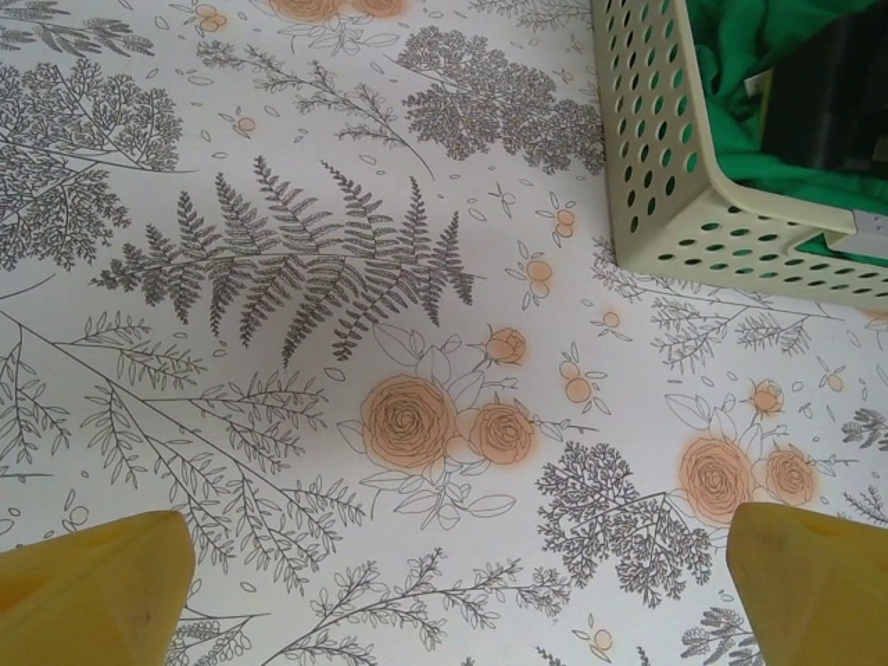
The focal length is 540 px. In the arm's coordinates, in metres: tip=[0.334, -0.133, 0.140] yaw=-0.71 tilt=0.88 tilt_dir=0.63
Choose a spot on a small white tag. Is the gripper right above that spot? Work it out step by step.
Small white tag: pixel (754, 83)
Where the gripper would land: (372, 546)
Error right in the image ≈ 0.166 m
Error up in the image ≈ 0.206 m
Image right, in the arm's axes = (cos(yaw), sin(yaw)) = (cos(-0.71), sin(-0.71)) = (0.758, -0.652)
Image up, in the arm's axes = (-sin(yaw), cos(yaw)) = (0.652, 0.758)
Move = error right × image right + error up × image up = 0.166 × (0.758, -0.652) + 0.206 × (0.652, 0.758) = (0.260, 0.048) m
Goal = tip + move = (0.334, -0.133) + (0.260, 0.048) = (0.594, -0.085) m
Length of the move = √(0.260² + 0.048²) = 0.264 m
Lined up (within 0.02 m)? 0.264 ≥ 0.02, so no
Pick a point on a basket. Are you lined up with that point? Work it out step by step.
Basket: pixel (686, 222)
Where the gripper would land: (372, 546)
Error right in the image ≈ 0.117 m
Error up in the image ≈ 0.123 m
Image right, in the arm's axes = (cos(yaw), sin(yaw)) = (cos(-0.71), sin(-0.71)) = (0.758, -0.652)
Image up, in the arm's axes = (-sin(yaw), cos(yaw)) = (0.652, 0.758)
Move = error right × image right + error up × image up = 0.117 × (0.758, -0.652) + 0.123 × (0.652, 0.758) = (0.169, 0.017) m
Goal = tip + move = (0.334, -0.133) + (0.169, 0.017) = (0.503, -0.116) m
Length of the move = √(0.169² + 0.017²) = 0.170 m
Lined up (within 0.02 m)? 0.170 ≥ 0.02, so no
